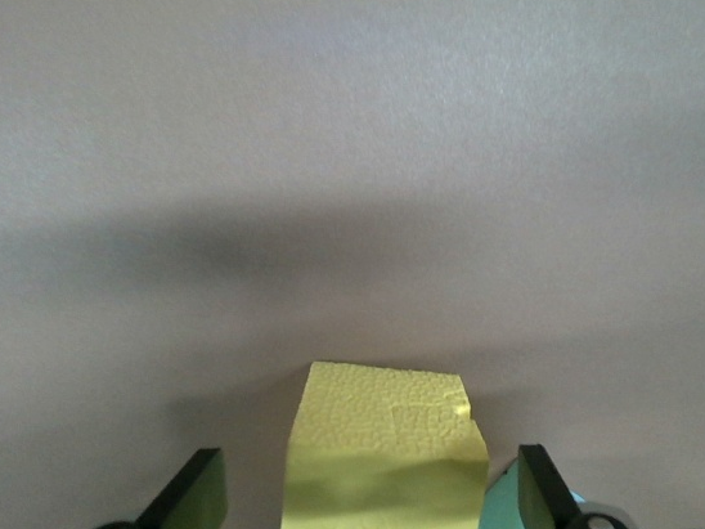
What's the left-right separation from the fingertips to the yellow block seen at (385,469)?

My estimate is 5 millimetres to the right.

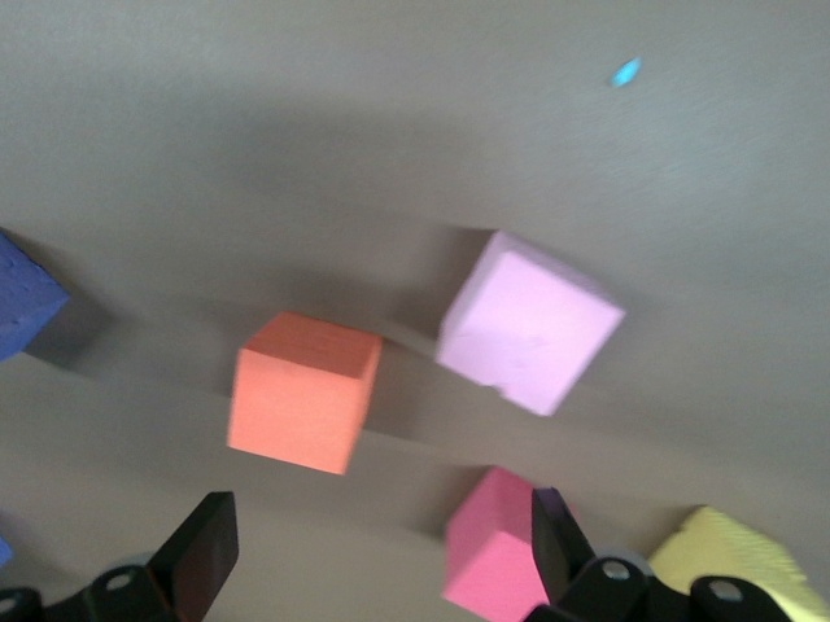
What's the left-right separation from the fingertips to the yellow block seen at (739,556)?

My estimate is 195 millimetres to the right.

